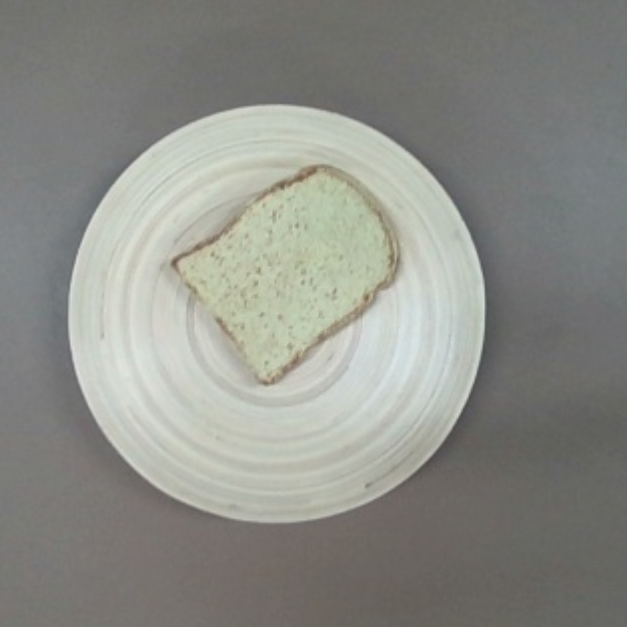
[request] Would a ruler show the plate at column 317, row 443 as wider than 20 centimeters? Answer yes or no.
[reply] Yes
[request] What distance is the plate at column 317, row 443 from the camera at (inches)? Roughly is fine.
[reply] It's roughly 24 inches from the lens.
